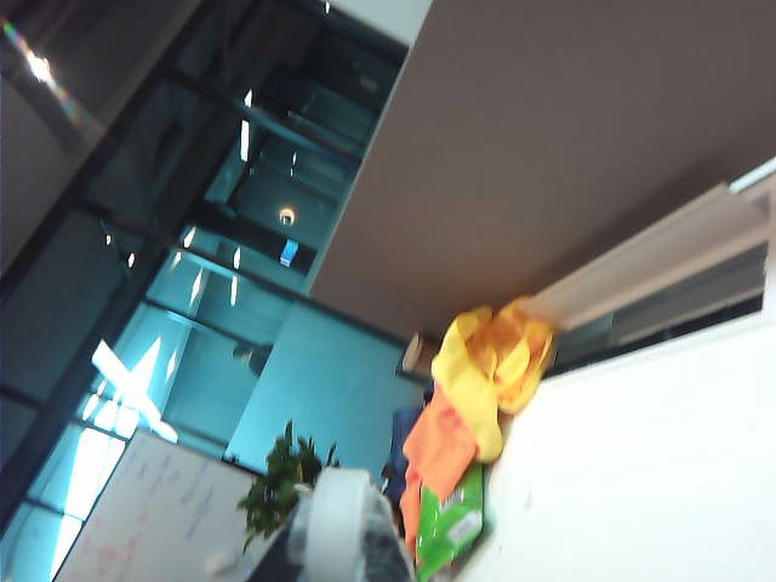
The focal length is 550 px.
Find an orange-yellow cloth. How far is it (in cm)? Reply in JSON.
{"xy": [489, 364], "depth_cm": 81.8}
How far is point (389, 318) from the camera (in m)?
1.073
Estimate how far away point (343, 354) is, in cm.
313.2
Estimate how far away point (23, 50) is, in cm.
244.8
